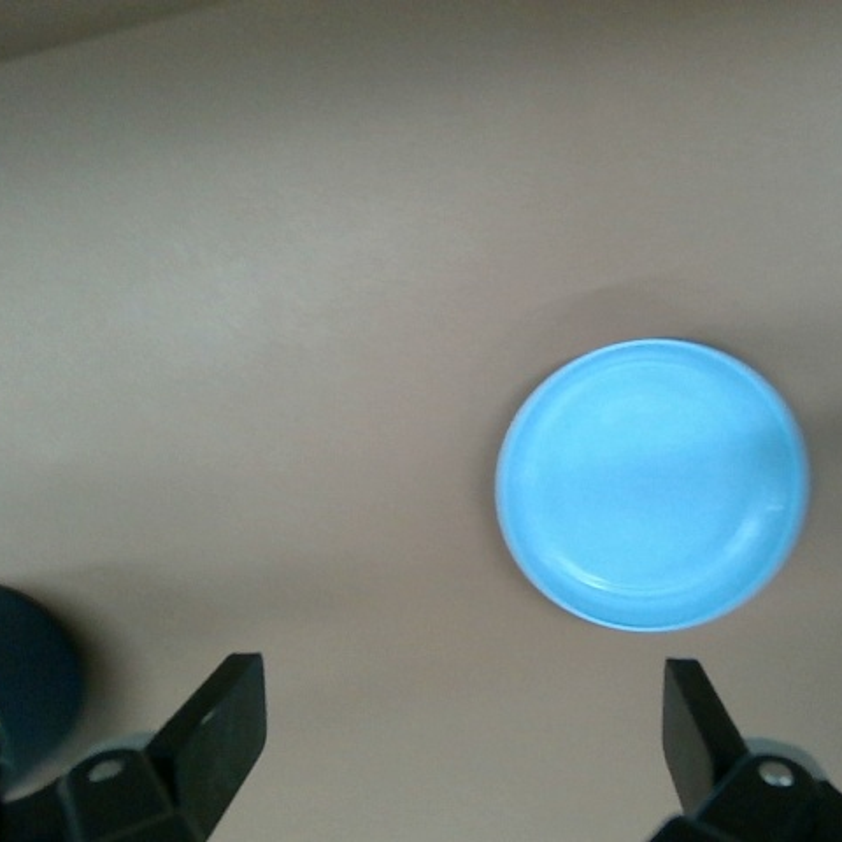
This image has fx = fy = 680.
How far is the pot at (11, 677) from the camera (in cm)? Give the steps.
Real size ~ 13.1 cm
Edges: (16, 592), (16, 781)
Size in the image = 781 - 592 = 189 px
Distance from the camera = focal length * real size / size in the image = 680 * 13.1 / 189 = 47.1 cm
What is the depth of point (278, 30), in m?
0.426
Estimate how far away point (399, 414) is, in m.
0.468
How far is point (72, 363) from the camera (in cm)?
47.5
